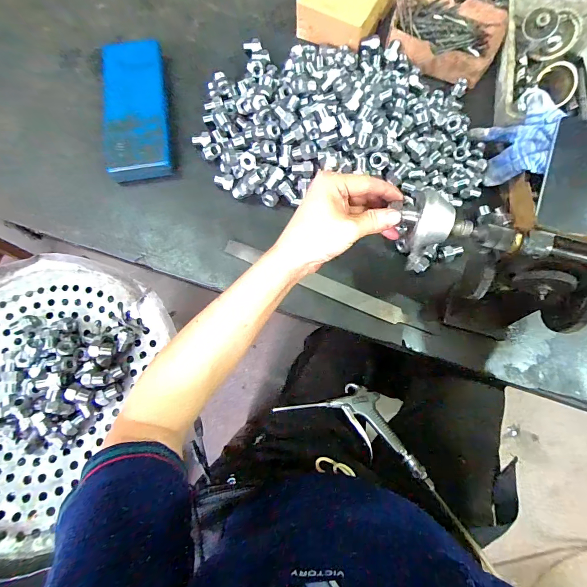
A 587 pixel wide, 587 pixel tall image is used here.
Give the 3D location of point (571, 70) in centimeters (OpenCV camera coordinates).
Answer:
(40.8, -32.6, 49.8)

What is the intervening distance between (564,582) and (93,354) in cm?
117.0

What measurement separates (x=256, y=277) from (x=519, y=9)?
0.639 metres

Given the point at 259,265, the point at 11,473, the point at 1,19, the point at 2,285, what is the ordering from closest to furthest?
1. the point at 259,265
2. the point at 11,473
3. the point at 2,285
4. the point at 1,19

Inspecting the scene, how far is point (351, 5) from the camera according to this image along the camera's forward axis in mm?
540

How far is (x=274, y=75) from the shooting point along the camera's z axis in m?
0.554

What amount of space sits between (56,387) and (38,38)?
62.3 centimetres

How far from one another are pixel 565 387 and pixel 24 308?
2.497 feet

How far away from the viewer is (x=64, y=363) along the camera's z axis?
0.450 m

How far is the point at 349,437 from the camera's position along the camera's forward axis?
1.694 feet

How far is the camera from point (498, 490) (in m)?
0.495

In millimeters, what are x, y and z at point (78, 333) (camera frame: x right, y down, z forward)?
(-311, 58, 492)

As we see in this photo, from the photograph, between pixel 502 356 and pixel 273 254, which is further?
pixel 502 356

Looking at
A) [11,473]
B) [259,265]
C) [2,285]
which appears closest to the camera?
[259,265]

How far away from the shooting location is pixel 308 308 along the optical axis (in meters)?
0.450

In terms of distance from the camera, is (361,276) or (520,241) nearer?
(520,241)

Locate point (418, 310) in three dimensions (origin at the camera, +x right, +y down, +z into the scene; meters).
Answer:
(0.168, 0.023, 0.457)

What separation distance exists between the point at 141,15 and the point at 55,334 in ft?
1.864

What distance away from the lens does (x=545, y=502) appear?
0.894 meters

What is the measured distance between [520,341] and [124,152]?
605 mm

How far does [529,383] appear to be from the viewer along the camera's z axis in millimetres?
440

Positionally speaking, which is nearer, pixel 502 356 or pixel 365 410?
pixel 502 356

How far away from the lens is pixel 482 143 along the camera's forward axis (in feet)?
1.718
